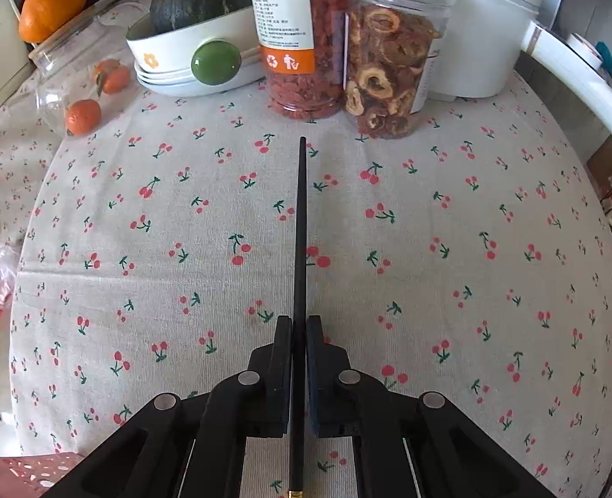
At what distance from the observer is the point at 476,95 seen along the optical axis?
17.5cm

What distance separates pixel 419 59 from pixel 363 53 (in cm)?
3.2

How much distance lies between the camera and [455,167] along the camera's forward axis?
165 millimetres

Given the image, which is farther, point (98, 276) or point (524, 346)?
point (98, 276)

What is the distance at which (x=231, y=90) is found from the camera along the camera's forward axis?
20.4 centimetres

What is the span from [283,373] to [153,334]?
93 mm

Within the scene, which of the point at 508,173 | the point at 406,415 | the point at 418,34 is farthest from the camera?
the point at 508,173

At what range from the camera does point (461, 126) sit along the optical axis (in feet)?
0.595

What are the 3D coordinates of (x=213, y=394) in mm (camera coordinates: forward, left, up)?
(68, 27, -42)

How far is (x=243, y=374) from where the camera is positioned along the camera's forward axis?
7.8 centimetres

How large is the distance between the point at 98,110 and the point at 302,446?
1.110ft

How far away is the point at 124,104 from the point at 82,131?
2.17 inches

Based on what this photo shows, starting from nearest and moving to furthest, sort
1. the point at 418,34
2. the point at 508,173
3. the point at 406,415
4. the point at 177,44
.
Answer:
1. the point at 406,415
2. the point at 418,34
3. the point at 177,44
4. the point at 508,173

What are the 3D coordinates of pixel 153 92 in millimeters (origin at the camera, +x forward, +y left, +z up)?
(216, 158, 165)

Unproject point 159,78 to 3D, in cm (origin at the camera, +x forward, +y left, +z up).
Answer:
(16.7, 11.9, 14.1)

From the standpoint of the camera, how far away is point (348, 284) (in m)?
0.138

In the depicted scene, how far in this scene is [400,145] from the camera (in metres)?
0.173

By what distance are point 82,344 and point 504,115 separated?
39.8 centimetres

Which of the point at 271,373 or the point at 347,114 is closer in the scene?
the point at 271,373

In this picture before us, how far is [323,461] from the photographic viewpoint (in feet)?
0.336

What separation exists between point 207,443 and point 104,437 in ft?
0.450

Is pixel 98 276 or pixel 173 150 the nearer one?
pixel 98 276

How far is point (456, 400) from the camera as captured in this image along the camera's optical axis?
0.110 metres
